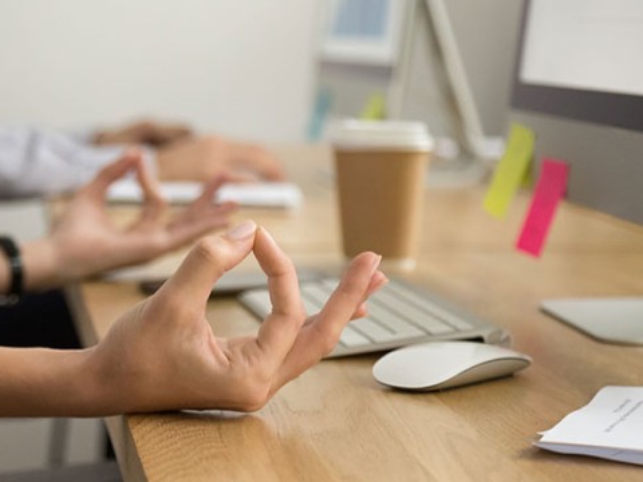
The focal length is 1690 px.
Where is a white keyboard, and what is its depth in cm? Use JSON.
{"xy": [389, 316], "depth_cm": 128.1}
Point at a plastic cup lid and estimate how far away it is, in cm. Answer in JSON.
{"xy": [381, 135], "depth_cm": 149.1}
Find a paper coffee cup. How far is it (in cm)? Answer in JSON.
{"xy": [381, 186], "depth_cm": 150.9}
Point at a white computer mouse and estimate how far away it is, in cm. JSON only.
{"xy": [446, 364], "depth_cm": 115.7}
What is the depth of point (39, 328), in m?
1.986
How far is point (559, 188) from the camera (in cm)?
138.5
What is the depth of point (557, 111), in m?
1.390
